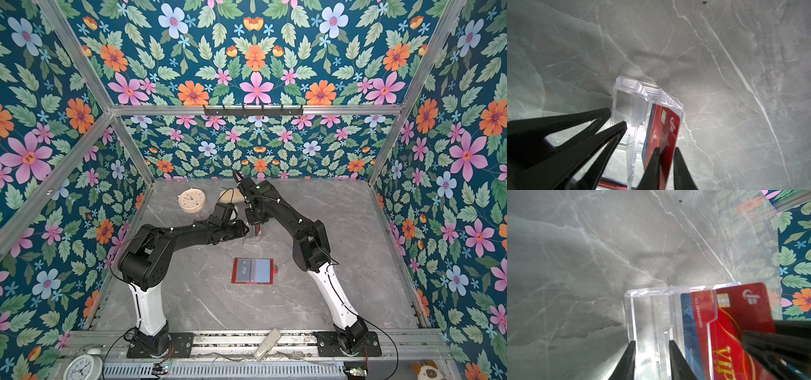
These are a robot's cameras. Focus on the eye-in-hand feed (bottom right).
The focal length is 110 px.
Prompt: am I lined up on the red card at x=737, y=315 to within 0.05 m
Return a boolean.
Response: False

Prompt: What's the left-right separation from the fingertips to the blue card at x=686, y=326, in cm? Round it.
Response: 4 cm right.

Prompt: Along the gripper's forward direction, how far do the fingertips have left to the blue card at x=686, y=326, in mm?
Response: 27 mm.

